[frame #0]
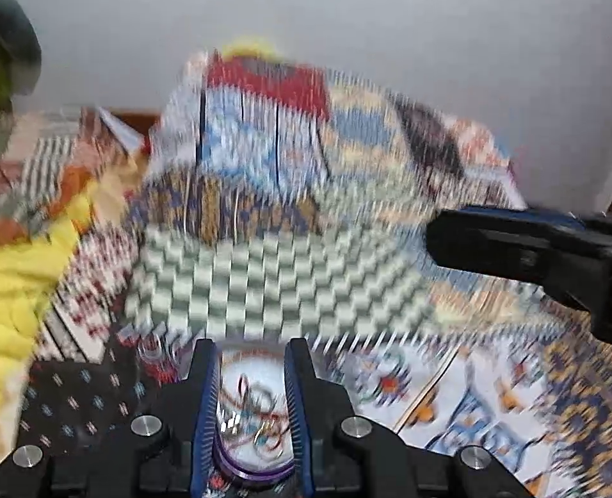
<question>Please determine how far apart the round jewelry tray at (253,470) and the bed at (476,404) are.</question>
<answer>19.1 cm</answer>
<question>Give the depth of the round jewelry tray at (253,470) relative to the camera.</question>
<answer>19.6 cm</answer>
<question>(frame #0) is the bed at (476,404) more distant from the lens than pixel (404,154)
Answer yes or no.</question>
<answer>no</answer>
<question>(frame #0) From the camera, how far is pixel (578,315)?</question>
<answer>36.7 cm</answer>
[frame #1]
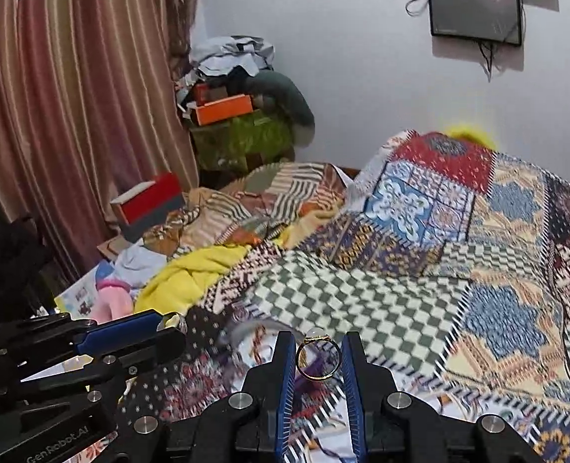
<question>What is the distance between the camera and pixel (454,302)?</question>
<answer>31.0 cm</answer>
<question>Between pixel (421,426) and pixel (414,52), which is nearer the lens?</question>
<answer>pixel (421,426)</answer>
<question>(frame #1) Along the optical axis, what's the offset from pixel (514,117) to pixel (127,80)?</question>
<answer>46.7 cm</answer>
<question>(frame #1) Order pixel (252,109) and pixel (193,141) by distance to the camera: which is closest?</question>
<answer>pixel (252,109)</answer>
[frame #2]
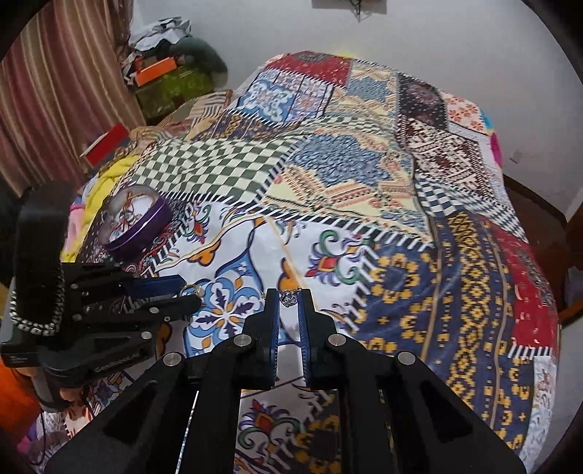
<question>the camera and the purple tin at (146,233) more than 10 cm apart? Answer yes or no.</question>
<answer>yes</answer>
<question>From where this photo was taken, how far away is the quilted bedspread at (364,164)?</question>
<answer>26.5 cm</answer>
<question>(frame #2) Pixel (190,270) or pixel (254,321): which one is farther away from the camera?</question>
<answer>pixel (190,270)</answer>
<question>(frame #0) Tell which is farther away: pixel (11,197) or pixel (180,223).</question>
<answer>pixel (11,197)</answer>
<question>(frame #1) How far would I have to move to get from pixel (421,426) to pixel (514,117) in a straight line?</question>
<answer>145.8 cm</answer>
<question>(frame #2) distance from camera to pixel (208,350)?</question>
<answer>16.0 cm</answer>
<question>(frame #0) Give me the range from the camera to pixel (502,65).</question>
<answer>140.7 cm</answer>
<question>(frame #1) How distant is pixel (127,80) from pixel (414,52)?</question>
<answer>152.4 cm</answer>
